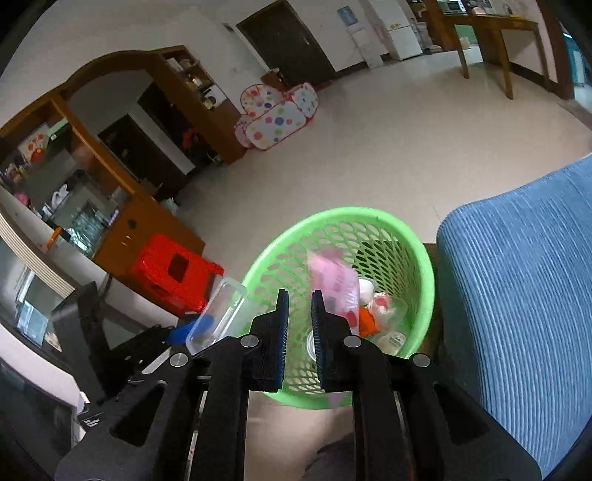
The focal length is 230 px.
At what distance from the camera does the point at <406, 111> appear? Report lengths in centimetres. 166.1 cm
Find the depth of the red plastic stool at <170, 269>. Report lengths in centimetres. 125.0 cm
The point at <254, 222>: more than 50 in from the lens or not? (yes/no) yes
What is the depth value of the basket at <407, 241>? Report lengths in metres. 0.273 m
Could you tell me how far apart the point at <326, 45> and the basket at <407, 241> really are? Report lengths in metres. 4.485 m
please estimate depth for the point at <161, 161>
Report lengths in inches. 144.9 in
